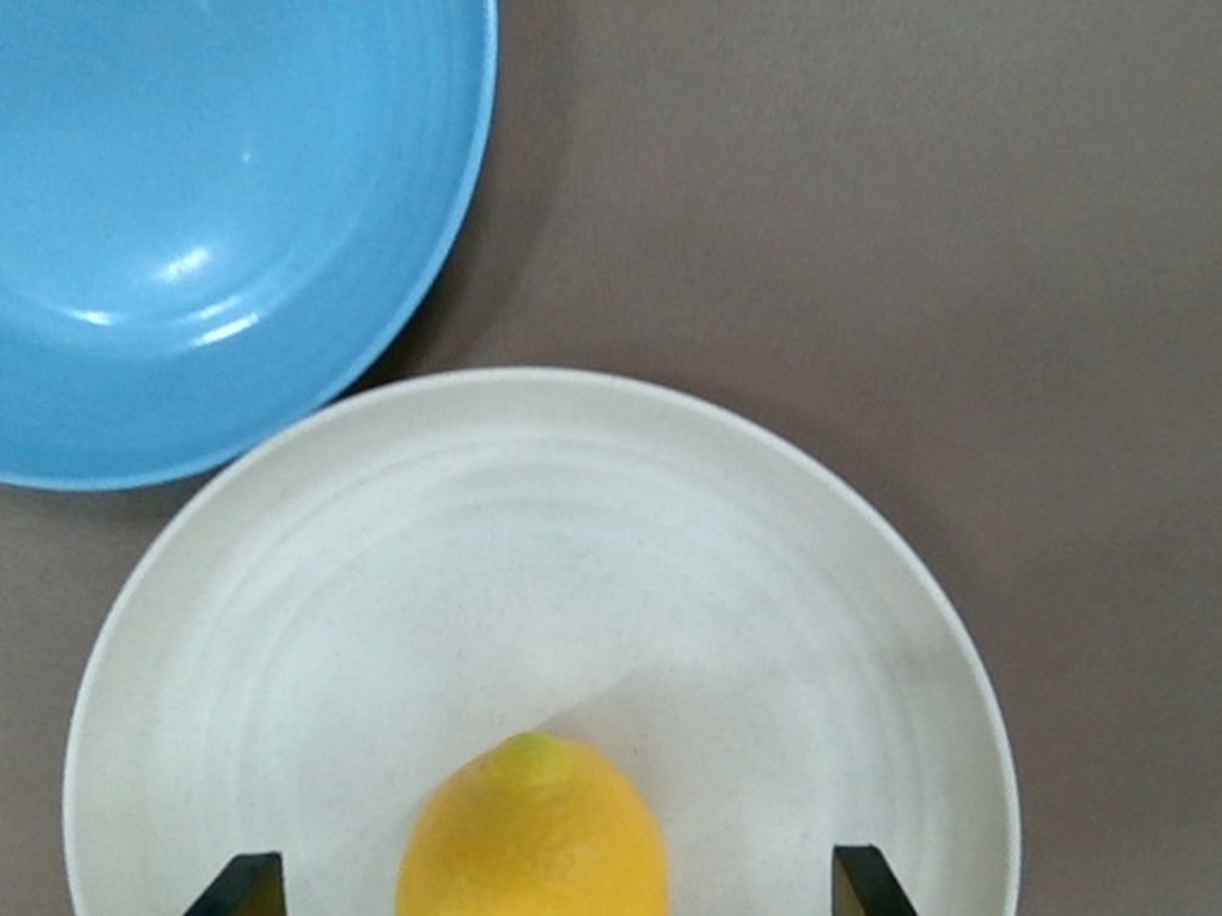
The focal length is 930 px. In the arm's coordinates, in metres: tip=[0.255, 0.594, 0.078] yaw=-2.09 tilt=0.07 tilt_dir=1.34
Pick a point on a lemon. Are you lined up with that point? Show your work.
Lemon: pixel (536, 912)
Where the gripper would land: (581, 780)
Error right in the picture: about -0.008 m
Error up in the picture: about -0.021 m
Picture right, in the arm's axes = (cos(yaw), sin(yaw)) = (cos(-2.09), sin(-2.09)) = (-0.496, -0.868)
Picture up, in the arm's axes = (-sin(yaw), cos(yaw)) = (0.868, -0.496)
Move = error right * picture right + error up * picture up = -0.008 * (-0.496, -0.868) + (-0.021) * (0.868, -0.496) = (-0.014, 0.017) m
Goal = tip + move = (0.255, 0.594) + (-0.014, 0.017) = (0.241, 0.611) m
Length of the move = sqrt((-0.014)^2 + 0.017^2) = 0.022 m
Lined up (within 0.02 m)? 0.022 >= 0.02, so no
